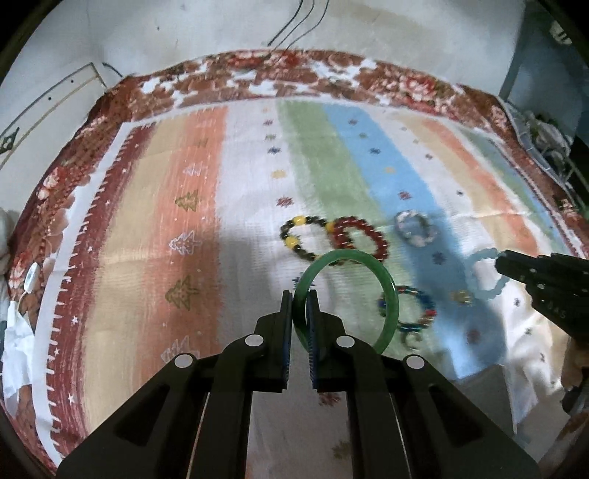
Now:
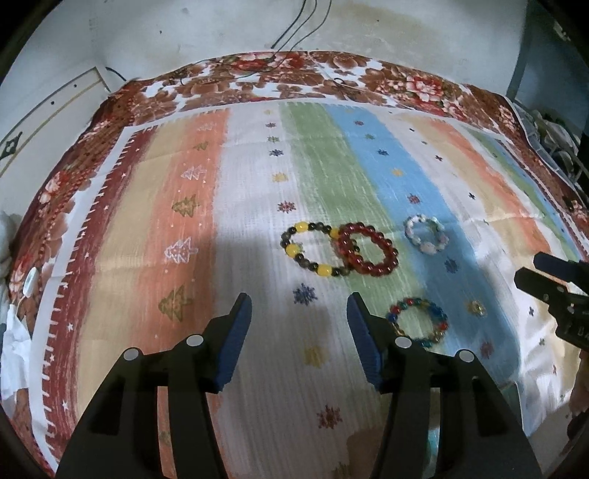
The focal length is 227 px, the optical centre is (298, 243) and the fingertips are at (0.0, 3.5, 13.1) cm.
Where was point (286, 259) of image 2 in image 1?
[285, 250]
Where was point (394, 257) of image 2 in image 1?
[385, 249]
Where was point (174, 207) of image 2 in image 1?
[177, 201]
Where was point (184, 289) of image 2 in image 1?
[190, 279]
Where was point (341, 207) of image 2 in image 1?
[336, 202]
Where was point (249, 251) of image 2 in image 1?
[251, 243]
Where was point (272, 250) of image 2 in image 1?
[272, 242]
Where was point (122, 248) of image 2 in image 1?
[126, 242]
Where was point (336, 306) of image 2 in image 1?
[332, 292]
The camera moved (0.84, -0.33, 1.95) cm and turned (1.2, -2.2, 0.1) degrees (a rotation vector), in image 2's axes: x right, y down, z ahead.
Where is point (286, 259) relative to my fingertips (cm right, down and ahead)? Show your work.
In image 1: (285, 250)
Lens distortion: small
Corrected for the turn = (285, 250) rotated by (-1.2, 2.2, -0.1) degrees = (294, 255)
Shift in x = 294 − 286 = 8 px, too small to triangulate
Depth ≈ 23.5 cm
Right of the camera = (x − centre x) × depth / focal length = (286 − 298) × 23.5 / 227 = -1.2 cm
Down from the camera = (y − centre y) × depth / focal length = (259 − 243) × 23.5 / 227 = 1.7 cm
Offset = (right, down, depth) − fingertips = (-1.2, 1.7, 23.5) − (0.0, 3.5, 13.1) = (-1.2, -1.8, 10.4) cm
Would the fingertips close on that exact spot? no
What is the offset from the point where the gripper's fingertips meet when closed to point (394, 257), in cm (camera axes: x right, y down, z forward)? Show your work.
In image 1: (385, 249)
Lens distortion: small
Corrected for the turn = (385, 249) rotated by (-1.2, 2.2, -0.1) degrees = (395, 254)
Shift in y = 254 − 257 = -3 px, too small to triangulate
Depth ≈ 24.1 cm
Right of the camera ≈ 10.9 cm
Down from the camera ≈ 1.6 cm
Offset = (right, down, depth) − fingertips = (10.9, 1.6, 24.1) − (0.0, 3.5, 13.1) = (10.9, -1.9, 11.0) cm
Would the fingertips close on that exact spot? no
